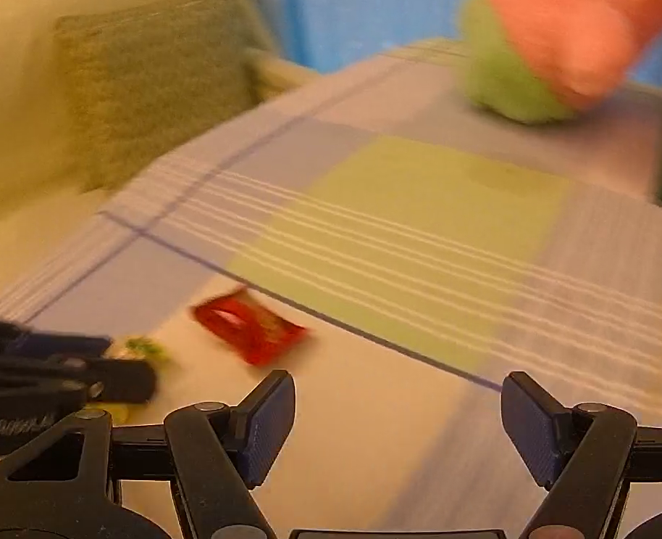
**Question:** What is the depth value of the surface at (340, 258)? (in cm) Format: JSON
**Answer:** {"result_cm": 28.8}

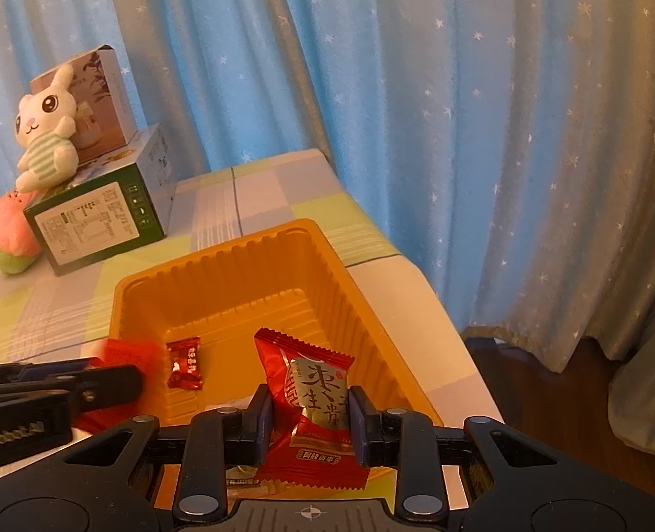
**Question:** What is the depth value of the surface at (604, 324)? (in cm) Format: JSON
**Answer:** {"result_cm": 105.0}

